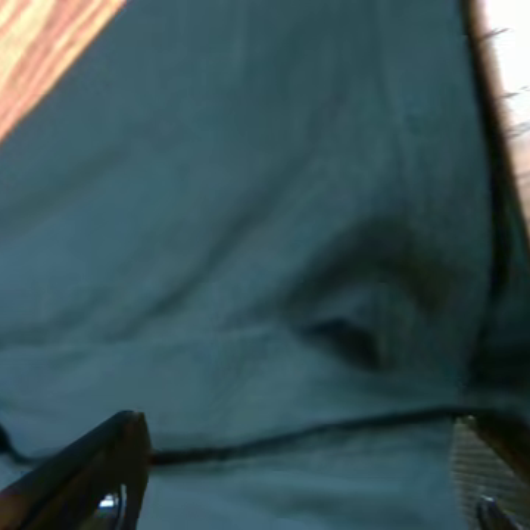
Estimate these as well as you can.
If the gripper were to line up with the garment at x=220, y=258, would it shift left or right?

Left

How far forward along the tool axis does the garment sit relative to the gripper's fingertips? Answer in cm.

7.5 centimetres

